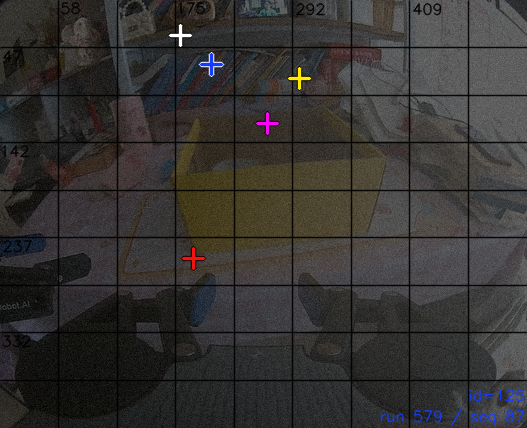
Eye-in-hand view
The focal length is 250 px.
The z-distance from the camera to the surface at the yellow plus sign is 0.714 m.
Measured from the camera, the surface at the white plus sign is 0.611 m away.
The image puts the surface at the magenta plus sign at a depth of 0.411 m.
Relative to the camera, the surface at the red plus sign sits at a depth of 0.308 m.
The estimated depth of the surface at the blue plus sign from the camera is 0.671 m.
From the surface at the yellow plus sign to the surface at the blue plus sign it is 0.293 m.
